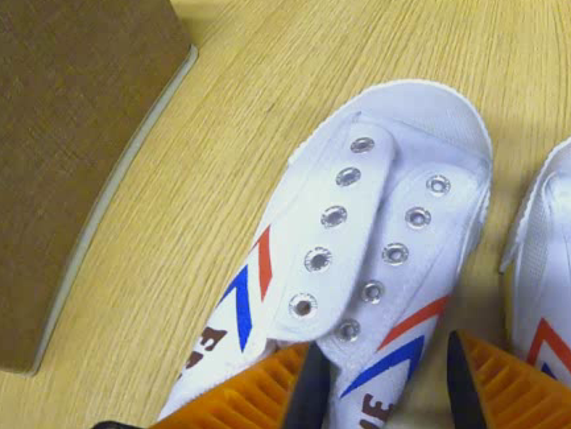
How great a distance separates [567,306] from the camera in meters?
0.12

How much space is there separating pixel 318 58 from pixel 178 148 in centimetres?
11.0

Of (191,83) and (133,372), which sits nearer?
(133,372)

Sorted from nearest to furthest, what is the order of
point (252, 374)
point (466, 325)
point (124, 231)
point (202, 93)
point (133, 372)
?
point (252, 374) < point (466, 325) < point (133, 372) < point (124, 231) < point (202, 93)

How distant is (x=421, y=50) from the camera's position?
248 millimetres

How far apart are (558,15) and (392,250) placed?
25.6 cm

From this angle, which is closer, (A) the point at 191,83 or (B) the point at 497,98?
(B) the point at 497,98

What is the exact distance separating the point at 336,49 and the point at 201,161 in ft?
0.40

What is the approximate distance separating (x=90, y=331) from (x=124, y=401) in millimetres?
46

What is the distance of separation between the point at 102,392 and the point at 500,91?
0.964ft

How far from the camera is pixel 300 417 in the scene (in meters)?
0.10

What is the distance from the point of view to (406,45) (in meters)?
0.25

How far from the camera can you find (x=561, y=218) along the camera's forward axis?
134 mm

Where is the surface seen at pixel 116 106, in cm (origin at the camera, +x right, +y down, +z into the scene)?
(-10.1, -6.7, 23.2)

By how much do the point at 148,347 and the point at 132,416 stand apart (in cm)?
4.4

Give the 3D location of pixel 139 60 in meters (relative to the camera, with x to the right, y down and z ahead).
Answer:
(-0.093, -0.101, 0.237)

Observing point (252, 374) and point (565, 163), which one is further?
point (565, 163)

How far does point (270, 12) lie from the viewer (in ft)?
0.98

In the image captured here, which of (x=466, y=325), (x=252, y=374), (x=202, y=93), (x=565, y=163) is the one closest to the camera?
(x=252, y=374)

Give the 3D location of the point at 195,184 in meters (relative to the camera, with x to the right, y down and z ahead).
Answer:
(-0.050, -0.018, 0.237)

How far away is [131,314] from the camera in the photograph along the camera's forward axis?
21.0 cm

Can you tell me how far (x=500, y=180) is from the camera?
19.5 cm

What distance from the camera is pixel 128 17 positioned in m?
0.21
